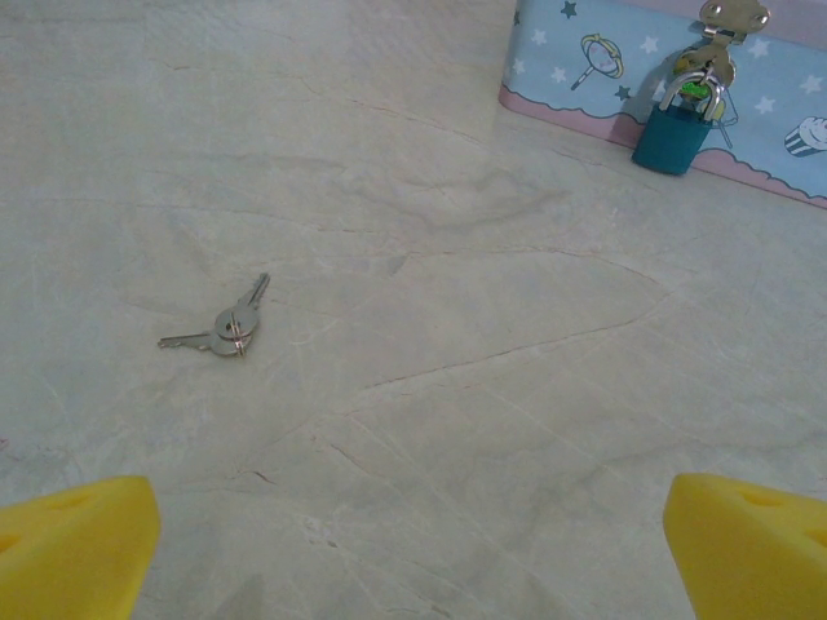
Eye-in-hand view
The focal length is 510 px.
If this camera image were flipped horizontally twice, which side of the key located at [233, 323] would the padlock located at [671, 129] be on: left or right? right
Would choosing the key located at [233, 323] be an error if the request was for whichever of the key located at [233, 323] and the hasp located at [724, 20] is further right in the image? yes
With the camera turning leftward, would whatever is at the centre of the current view leave the shot later or earlier than the pale blue box located at [582, 65]? later
When adding a border on one side to centre the hasp located at [724, 20], which side gets the border, left or right? right
